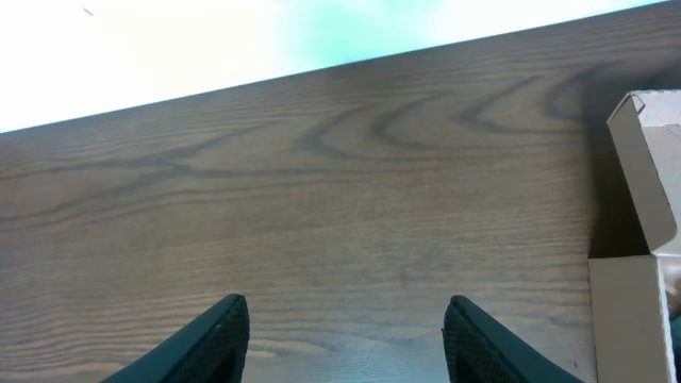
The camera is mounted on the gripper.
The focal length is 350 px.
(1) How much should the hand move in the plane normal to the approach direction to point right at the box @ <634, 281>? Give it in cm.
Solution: Right by 25.1cm / down by 12.6cm
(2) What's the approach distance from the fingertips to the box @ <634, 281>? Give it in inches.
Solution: 6.3in
